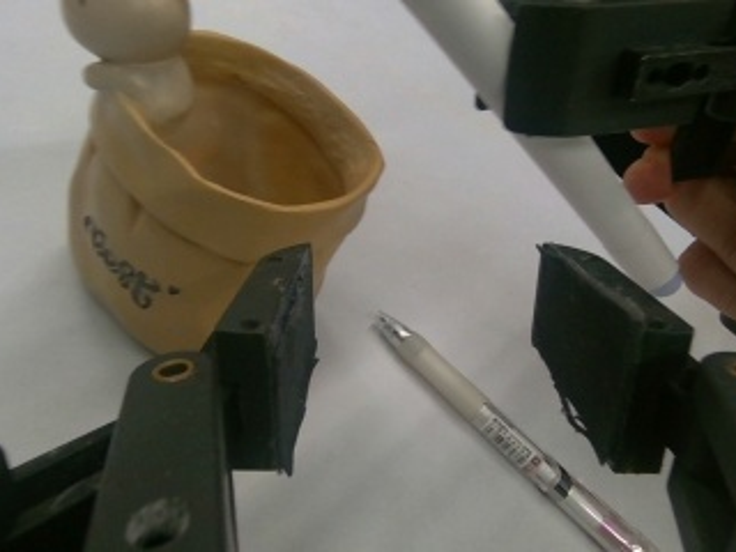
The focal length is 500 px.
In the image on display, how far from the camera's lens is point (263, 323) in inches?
2.96

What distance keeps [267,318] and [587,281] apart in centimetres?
5.3

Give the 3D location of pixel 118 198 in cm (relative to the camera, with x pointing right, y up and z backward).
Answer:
(-6.3, 2.0, -12.7)

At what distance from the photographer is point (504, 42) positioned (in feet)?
0.30

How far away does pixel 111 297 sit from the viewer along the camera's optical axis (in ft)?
0.49

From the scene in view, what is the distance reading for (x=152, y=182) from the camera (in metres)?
0.12

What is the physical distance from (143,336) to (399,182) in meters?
0.18

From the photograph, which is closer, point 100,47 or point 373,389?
point 100,47

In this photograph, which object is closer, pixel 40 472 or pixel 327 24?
pixel 40 472

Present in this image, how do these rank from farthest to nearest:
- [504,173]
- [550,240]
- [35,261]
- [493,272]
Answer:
[504,173]
[550,240]
[493,272]
[35,261]

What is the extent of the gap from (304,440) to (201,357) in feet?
0.32

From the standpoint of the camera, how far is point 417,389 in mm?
197

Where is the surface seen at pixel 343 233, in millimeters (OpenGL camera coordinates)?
(-7, 12, -140)

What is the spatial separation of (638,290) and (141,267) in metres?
0.12

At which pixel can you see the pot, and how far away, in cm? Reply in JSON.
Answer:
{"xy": [198, 217], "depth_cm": 11.6}

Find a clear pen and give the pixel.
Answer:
(509, 438)

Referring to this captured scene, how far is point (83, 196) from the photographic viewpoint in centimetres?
14.2

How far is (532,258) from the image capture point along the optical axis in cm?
29.5

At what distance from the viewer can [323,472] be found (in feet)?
0.52
